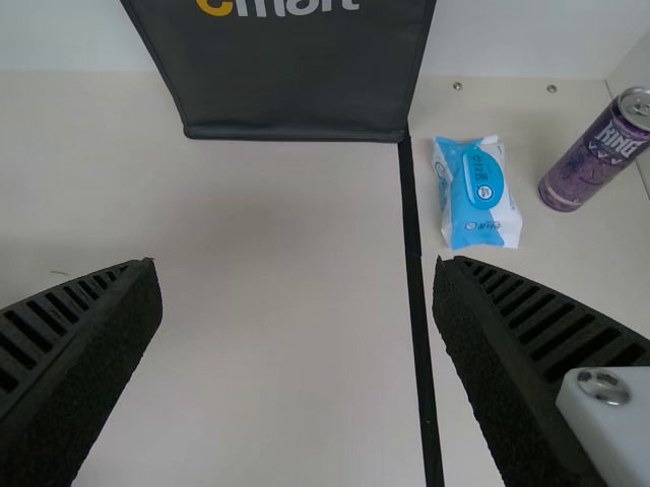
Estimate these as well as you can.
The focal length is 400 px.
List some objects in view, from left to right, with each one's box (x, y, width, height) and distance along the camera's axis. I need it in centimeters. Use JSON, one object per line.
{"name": "black emart bag", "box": [121, 0, 314, 142], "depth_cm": 43.3}
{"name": "blue wet wipes pack", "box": [433, 136, 89, 115], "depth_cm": 44.1}
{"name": "purple drink can", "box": [538, 87, 112, 125], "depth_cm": 37.6}

